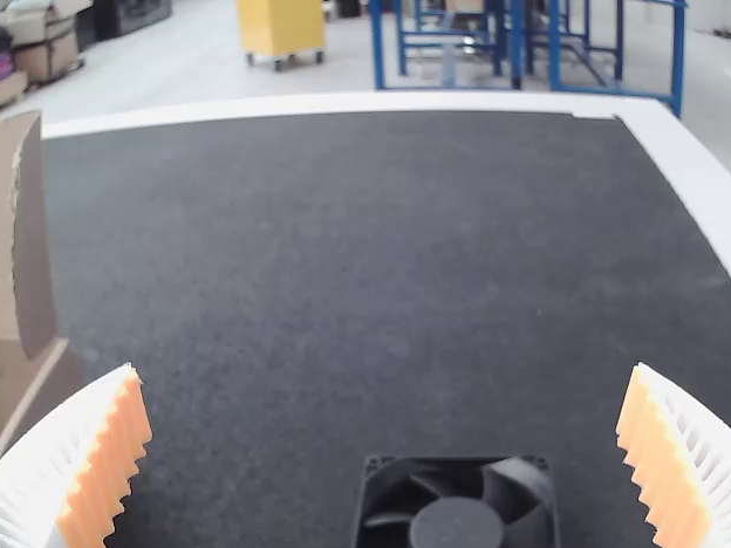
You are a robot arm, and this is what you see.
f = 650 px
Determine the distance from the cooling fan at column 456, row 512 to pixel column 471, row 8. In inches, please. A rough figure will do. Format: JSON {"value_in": 192}
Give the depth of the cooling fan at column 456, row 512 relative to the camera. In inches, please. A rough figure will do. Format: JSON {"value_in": 11}
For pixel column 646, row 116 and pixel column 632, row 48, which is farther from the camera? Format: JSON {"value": "pixel column 632, row 48"}
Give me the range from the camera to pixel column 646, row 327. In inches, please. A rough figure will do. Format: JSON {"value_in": 17}
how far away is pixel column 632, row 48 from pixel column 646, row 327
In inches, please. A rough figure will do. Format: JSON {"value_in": 210}
